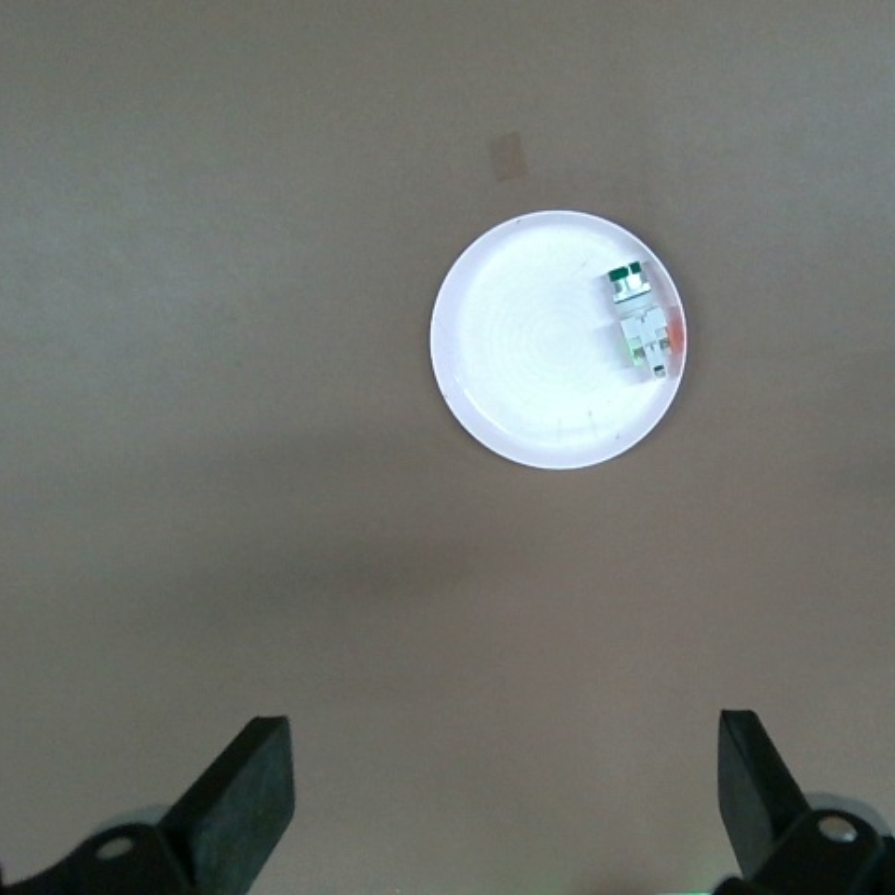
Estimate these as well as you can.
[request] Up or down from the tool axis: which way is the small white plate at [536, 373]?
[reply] up
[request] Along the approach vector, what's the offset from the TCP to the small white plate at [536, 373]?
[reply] 0.386 metres
